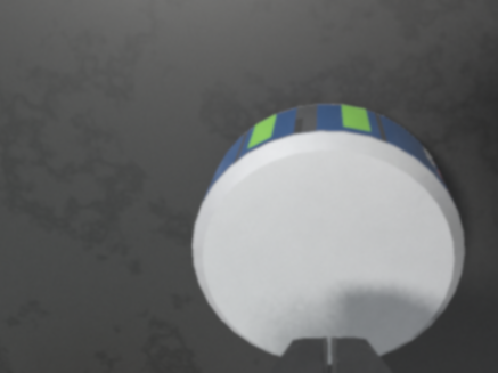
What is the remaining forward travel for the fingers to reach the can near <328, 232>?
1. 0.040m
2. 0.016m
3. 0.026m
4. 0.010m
1
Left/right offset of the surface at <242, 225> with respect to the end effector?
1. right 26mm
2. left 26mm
2
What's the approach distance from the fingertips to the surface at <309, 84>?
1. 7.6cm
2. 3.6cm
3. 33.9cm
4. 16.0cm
1
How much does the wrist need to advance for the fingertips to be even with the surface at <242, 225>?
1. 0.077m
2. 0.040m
2
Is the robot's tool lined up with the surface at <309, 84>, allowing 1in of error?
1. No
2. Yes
1
